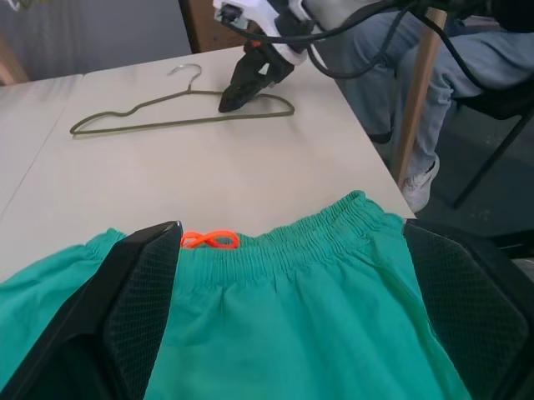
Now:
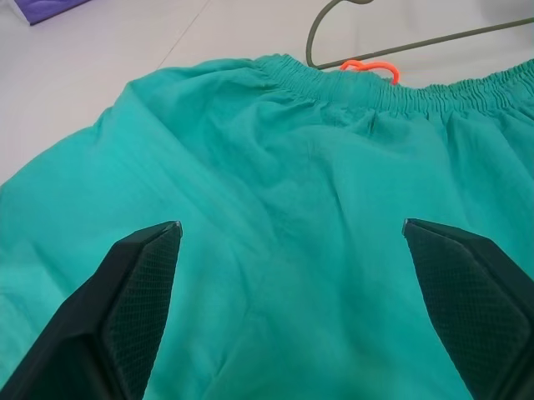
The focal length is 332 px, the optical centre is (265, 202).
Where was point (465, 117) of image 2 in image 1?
[309, 272]
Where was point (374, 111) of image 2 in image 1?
[221, 288]
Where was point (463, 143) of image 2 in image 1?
[311, 311]
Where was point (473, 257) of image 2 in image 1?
on the gripper
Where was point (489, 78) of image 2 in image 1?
[321, 217]
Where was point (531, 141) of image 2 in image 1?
[368, 292]
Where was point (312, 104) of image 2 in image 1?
hidden
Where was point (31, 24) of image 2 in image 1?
out of view
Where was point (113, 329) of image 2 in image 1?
on the gripper
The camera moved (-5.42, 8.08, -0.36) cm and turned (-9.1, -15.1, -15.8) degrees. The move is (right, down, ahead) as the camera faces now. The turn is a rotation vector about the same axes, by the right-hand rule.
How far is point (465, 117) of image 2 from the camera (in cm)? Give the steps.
Match in image 1: (309, 272)
Lens distortion: small
With the camera's turn undone = (309, 272) rotated by (9.1, 15.1, 15.8) degrees = (385, 243)
Parallax in y = 243 - 117 = 126 px
Pixels from centre = 243 - 202 = 41 px
Depth = (focal length × move down - pixels from centre × move ahead) / parallax = (332 × 8.08 - 41 × (-0.36)) / 126 = (2682.56 - (-14.76)) / 126 = 2697.32 / 126 = 21.4 cm
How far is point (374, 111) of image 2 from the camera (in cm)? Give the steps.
Match in image 1: (221, 288)
Lens distortion: small
With the camera's turn undone = (221, 288) rotated by (9.1, 15.1, 15.8) degrees = (294, 231)
Parallax in y = 231 - 111 = 120 px
Pixels from centre = 231 - 202 = 29 px
Depth = (focal length × move down - pixels from centre × move ahead) / parallax = (332 × 8.08 - 29 × (-0.36)) / 120 = (2682.56 - (-10.44)) / 120 = 2693 / 120 = 22.4 cm
